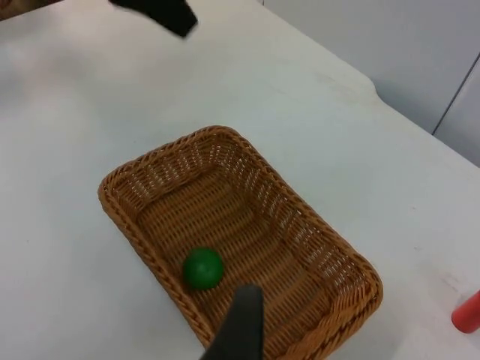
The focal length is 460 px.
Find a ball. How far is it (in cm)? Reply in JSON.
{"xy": [202, 268], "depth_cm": 48.3}
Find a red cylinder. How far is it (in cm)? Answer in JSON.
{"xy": [466, 312], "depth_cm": 49.6}
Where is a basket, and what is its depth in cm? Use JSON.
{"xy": [322, 247], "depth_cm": 51.4}
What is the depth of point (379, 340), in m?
0.500
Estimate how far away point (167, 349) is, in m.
0.471
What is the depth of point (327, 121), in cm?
71.3
